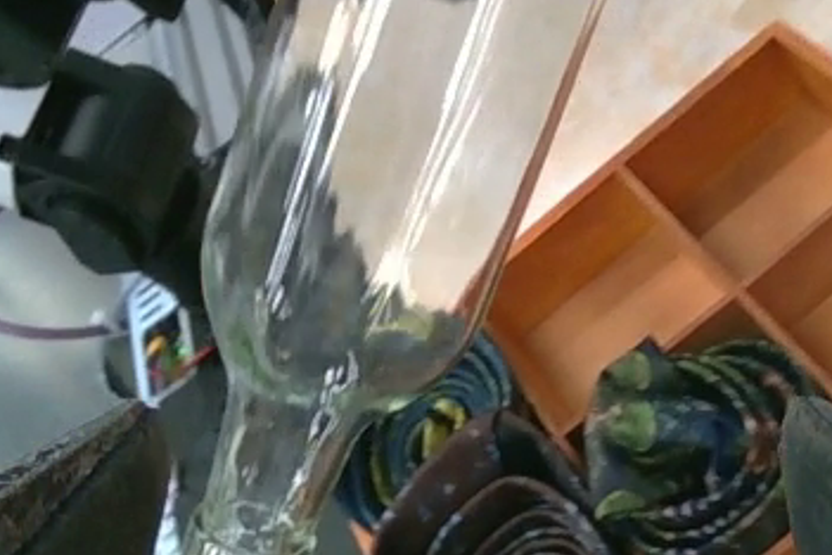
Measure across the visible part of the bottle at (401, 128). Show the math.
Physical size ≈ 6.1 cm
Endpoints: (258, 73), (532, 179)
Size in the image = √((532 − 258)² + (179 − 73)²) = 294 px
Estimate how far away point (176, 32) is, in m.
0.761
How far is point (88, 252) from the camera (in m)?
0.502
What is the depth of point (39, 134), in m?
0.463
